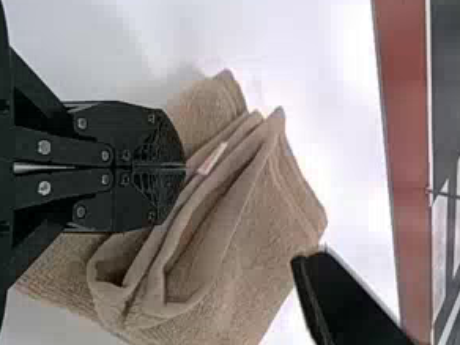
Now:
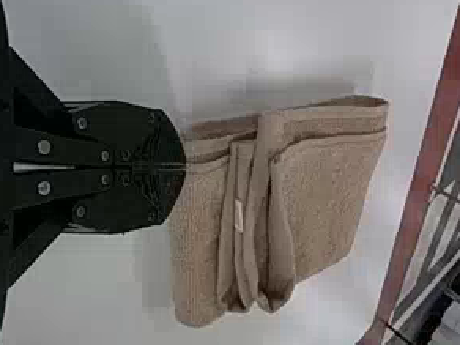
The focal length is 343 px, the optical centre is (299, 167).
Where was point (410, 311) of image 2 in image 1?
[449, 325]
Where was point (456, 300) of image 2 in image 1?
out of view
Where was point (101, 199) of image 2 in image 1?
on the gripper
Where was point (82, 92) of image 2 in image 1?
out of view
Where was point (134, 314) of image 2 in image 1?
out of view
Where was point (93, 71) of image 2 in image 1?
out of view
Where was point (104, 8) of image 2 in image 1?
out of view
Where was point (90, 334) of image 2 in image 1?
out of view
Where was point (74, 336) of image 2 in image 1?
out of view
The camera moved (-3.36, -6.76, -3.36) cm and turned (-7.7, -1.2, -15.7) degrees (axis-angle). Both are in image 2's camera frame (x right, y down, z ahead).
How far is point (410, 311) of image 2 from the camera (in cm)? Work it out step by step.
Same point in image 1: (449, 325)
Lens distortion: small
Corrected for the turn = (449, 325) rotated by (7.7, 1.2, 15.7) degrees = (409, 307)
Shift in y = 307 - 311 = -4 px, too small to triangulate
Depth ≈ 611.9 cm
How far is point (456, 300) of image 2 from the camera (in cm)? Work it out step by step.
Same point in image 1: out of view, so can't triangulate
Depth ≈ 771.8 cm
